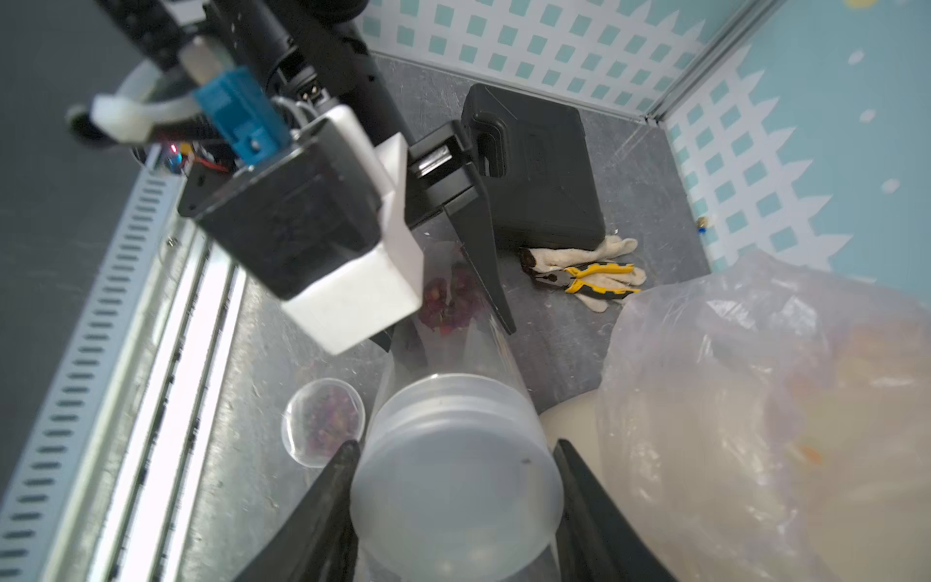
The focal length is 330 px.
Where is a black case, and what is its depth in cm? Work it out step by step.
Pixel: (528, 132)
Edge pixels: (515, 92), (549, 247)
Apparent span = √((549 − 515)² + (247 − 92)²) = 159 px
Physical span ≈ 23.2 cm
Depth = focal length × physical span ÷ apparent span = 330 × 23.2 ÷ 159 = 48.2 cm
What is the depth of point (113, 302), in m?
0.32
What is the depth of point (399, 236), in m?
0.09
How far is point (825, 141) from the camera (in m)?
0.48
